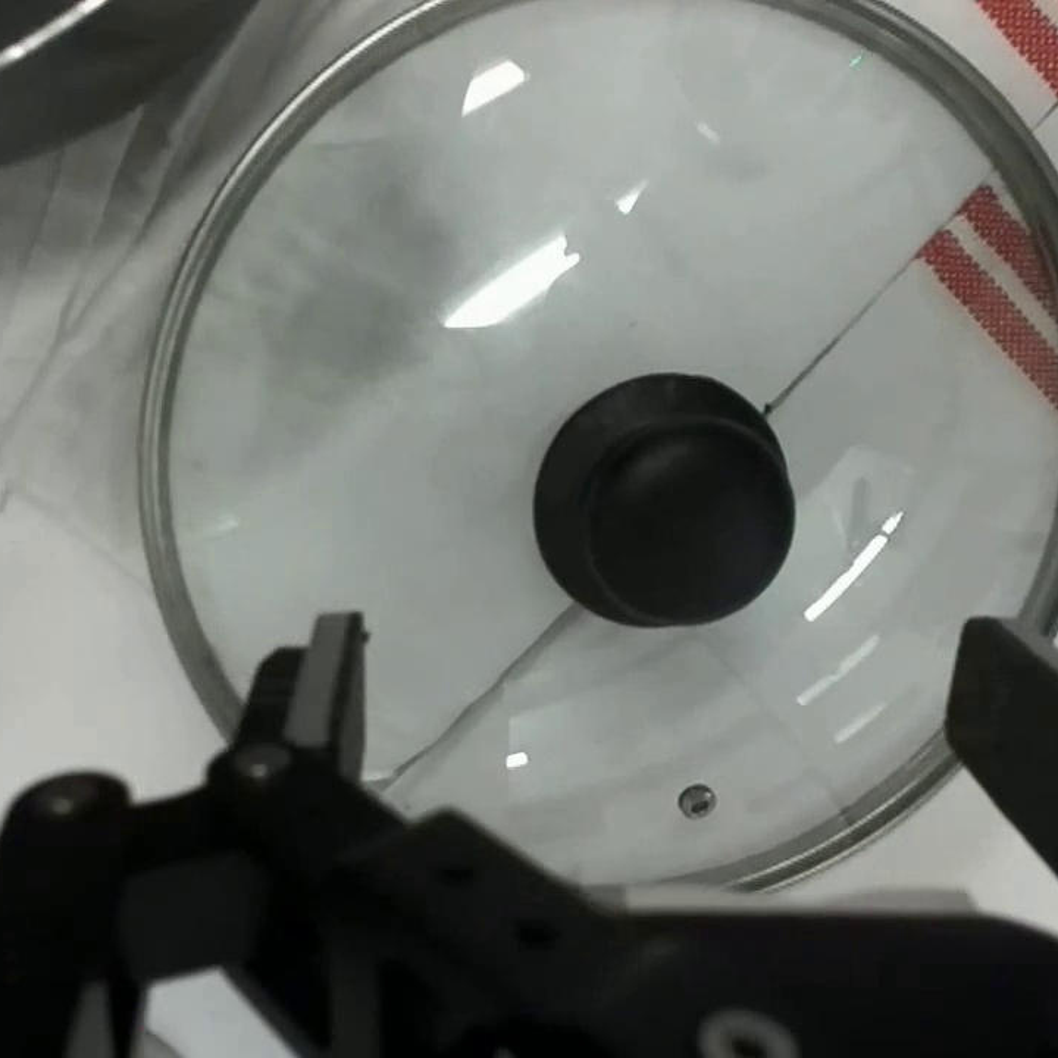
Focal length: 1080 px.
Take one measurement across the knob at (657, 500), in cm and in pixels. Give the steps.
True size ~ 6.3 cm
Edges: (533, 508), (792, 492)
Size in the image = sqrt((792 - 533)**2 + (508 - 492)**2) = 259 px
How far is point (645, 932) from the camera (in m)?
0.088
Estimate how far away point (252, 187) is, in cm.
26.7
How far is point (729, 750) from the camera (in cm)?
30.6
